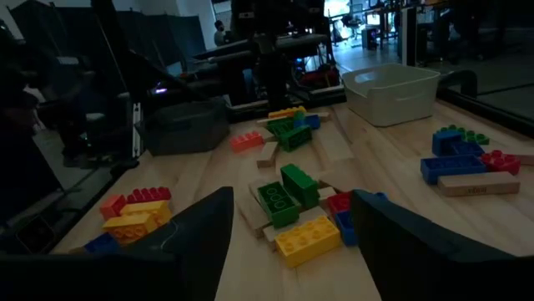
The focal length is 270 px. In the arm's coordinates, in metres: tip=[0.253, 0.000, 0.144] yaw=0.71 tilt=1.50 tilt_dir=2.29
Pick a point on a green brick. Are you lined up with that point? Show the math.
Green brick: at (280, 208)
Spot straight below the gripper: below the image
Offset right in the image ≈ -0.024 m
Offset up in the image ≈ 0.163 m
Image right, in the arm's axes = (cos(yaw), sin(yaw)) = (cos(0.71), sin(0.71)) = (0.758, 0.652)
Image up, in the arm's axes = (-sin(yaw), cos(yaw)) = (-0.652, 0.758)
Move = offset right × image right + offset up × image up = -0.024 × (0.758, 0.652) + 0.163 × (-0.652, 0.758) = (-0.124, 0.108) m
Goal = tip + move = (0.253, 0.000) + (-0.124, 0.108) = (0.129, 0.108) m
Length of the move = √((-0.124)² + 0.108²) = 0.164 m
Lined up (within 0.02 m)? 0.164 ≥ 0.02, so no
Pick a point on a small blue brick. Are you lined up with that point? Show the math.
Small blue brick: at (344, 217)
Spot straight below the gripper: below the image
Offset right in the image ≈ 0.043 m
Offset up in the image ≈ 0.149 m
Image right, in the arm's axes = (cos(yaw), sin(yaw)) = (cos(0.71), sin(0.71)) = (0.758, 0.652)
Image up, in the arm's axes = (-sin(yaw), cos(yaw)) = (-0.652, 0.758)
Move = offset right × image right + offset up × image up = 0.043 × (0.758, 0.652) + 0.149 × (-0.652, 0.758) = (-0.065, 0.141) m
Goal = tip + move = (0.253, 0.000) + (-0.065, 0.141) = (0.188, 0.141) m
Length of the move = √((-0.065)² + 0.141²) = 0.155 m
Lined up (within 0.02 m)? 0.155 ≥ 0.02, so no
